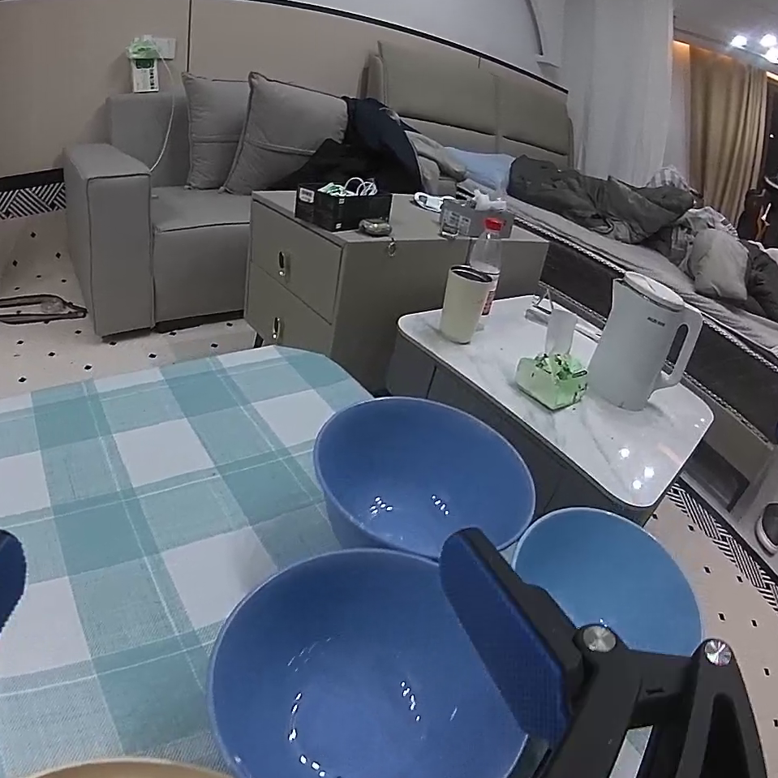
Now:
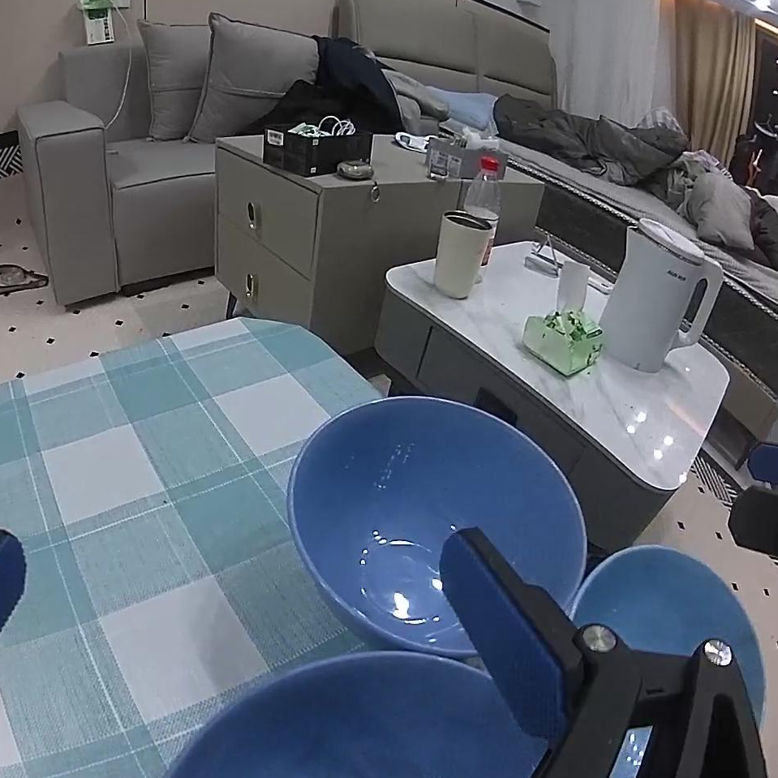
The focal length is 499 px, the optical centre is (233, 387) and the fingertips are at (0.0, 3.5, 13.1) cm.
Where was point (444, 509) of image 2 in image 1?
[434, 489]
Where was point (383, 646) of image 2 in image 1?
[381, 546]
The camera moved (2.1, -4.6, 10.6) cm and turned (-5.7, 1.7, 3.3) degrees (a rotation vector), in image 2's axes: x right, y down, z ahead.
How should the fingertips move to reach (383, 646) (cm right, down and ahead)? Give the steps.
Match in image 1: (381, 546)
Lens distortion: too large to triangulate
Depth by eye ≈ 19.0 cm
Right of the camera ≈ 6.6 cm
Down from the camera ≈ 11.3 cm
From the fingertips = (right, down, depth) − fingertips = (6.6, 11.3, 19.0) − (0.0, 3.5, 13.1) = (6.6, 7.8, 5.9) cm
Between the fingers? no
